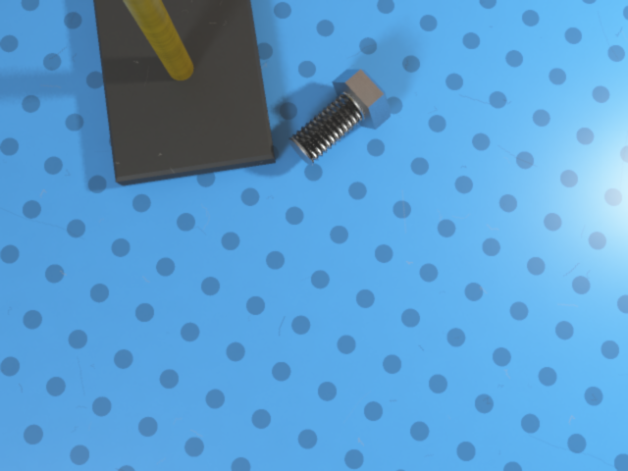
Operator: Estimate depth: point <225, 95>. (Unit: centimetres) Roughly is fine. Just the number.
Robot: 28
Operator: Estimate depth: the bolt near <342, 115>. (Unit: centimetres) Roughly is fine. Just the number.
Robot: 27
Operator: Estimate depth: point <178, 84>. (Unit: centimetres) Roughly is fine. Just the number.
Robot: 28
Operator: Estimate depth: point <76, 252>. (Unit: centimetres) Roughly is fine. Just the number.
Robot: 28
